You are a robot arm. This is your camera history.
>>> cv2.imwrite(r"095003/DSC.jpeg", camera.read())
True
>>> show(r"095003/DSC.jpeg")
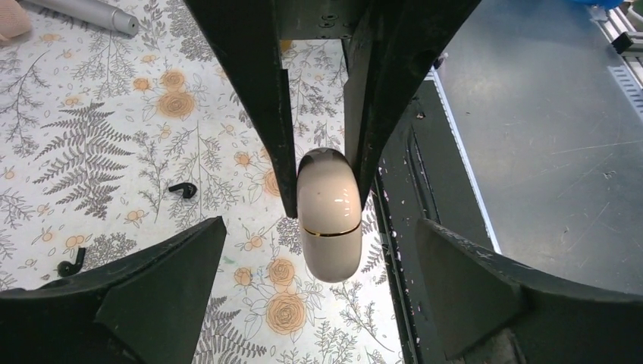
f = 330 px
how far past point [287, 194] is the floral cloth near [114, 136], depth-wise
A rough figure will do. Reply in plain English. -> The extra depth of the floral cloth near [114, 136] over point [287, 194] is 25 centimetres.
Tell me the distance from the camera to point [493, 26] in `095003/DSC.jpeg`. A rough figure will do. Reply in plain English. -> Looking through the camera, point [493, 26] in `095003/DSC.jpeg` is about 57 centimetres away.
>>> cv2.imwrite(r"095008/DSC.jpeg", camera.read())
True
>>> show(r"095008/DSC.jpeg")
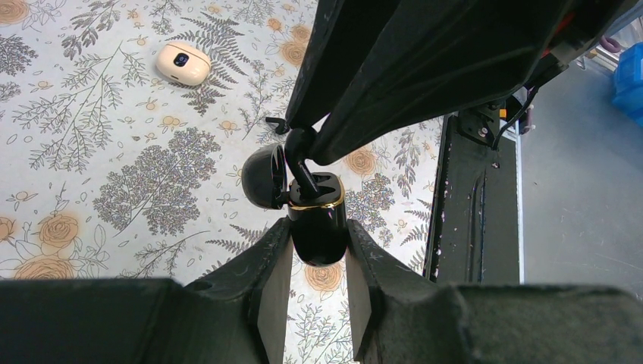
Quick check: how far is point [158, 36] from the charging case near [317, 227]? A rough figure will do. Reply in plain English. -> The segment joining point [158, 36] and the charging case near [317, 227] has a length of 38 centimetres.
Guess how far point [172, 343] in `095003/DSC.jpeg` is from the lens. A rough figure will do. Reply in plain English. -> The picture puts point [172, 343] in `095003/DSC.jpeg` at a depth of 10 centimetres.
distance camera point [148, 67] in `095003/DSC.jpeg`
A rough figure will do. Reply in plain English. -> Looking through the camera, point [148, 67] in `095003/DSC.jpeg` is about 43 centimetres away.
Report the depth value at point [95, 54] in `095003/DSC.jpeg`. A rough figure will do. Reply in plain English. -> From the lens, point [95, 54] in `095003/DSC.jpeg` is about 43 centimetres away.
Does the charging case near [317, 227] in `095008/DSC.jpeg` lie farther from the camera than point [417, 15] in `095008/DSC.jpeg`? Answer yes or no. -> yes
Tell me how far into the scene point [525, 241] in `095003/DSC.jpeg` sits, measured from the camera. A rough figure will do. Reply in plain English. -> Point [525, 241] in `095003/DSC.jpeg` has a depth from the camera of 40 centimetres.
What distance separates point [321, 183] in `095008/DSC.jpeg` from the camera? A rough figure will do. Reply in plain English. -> The distance between the lens and point [321, 183] in `095008/DSC.jpeg` is 13 centimetres.
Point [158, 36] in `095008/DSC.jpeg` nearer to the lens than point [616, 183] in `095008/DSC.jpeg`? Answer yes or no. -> yes
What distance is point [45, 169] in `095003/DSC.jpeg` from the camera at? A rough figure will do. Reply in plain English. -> From the look of it, point [45, 169] in `095003/DSC.jpeg` is 36 centimetres from the camera.
